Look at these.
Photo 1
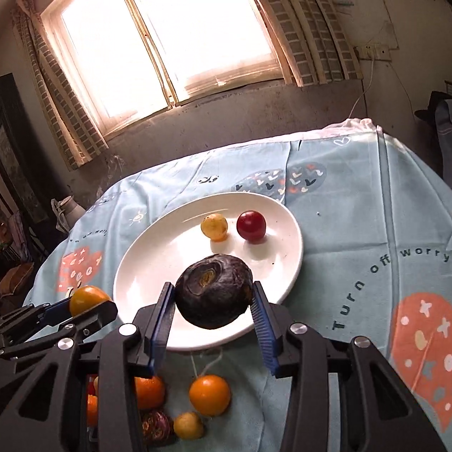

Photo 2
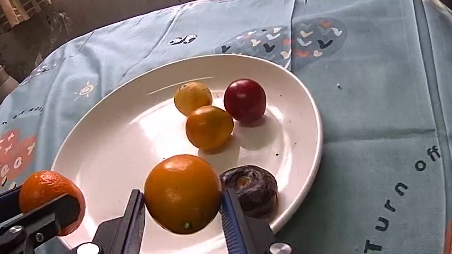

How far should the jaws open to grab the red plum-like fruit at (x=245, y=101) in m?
0.041 metres
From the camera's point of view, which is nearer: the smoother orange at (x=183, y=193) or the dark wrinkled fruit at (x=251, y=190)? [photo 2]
the smoother orange
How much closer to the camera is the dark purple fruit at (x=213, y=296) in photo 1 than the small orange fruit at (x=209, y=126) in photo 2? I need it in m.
0.129 metres
